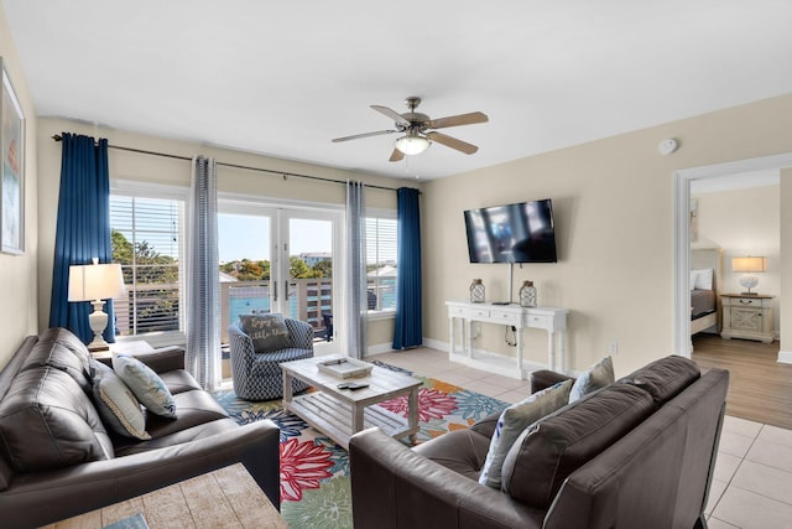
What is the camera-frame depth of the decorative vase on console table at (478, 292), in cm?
509.8
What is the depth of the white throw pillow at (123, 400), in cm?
191.4
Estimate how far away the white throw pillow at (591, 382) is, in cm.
177.0
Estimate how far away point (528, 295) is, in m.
4.594
